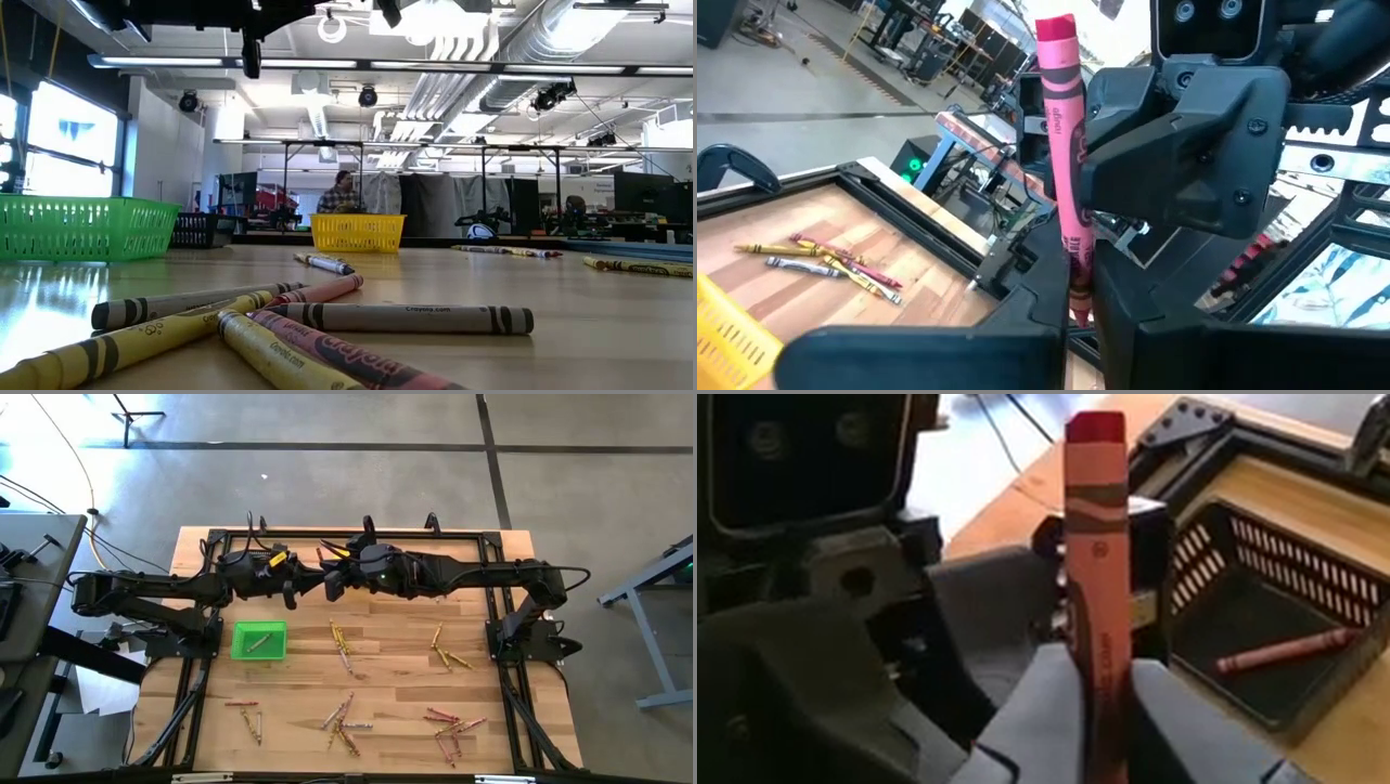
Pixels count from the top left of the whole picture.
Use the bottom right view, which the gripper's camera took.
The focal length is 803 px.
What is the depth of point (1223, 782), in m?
0.070
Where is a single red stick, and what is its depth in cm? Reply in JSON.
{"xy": [1282, 649], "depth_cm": 49.5}
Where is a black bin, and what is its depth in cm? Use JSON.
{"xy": [1302, 562], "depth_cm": 49.8}
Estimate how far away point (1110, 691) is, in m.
0.097
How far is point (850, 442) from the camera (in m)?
0.169
